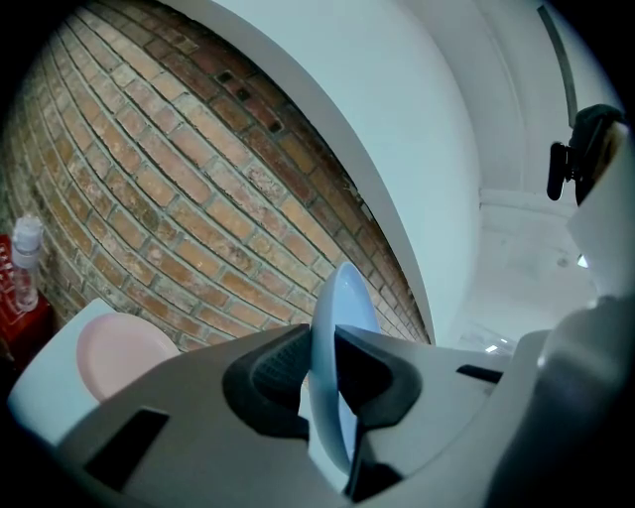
range to point (182,198) (centimeters): 24
depth to point (296,253) (centimeters): 40
camera range to point (219,332) (centimeters): 35
nearest pick (point (422,136), point (422,305)): point (422,136)
estimated depth of point (190,334) (centimeters): 30
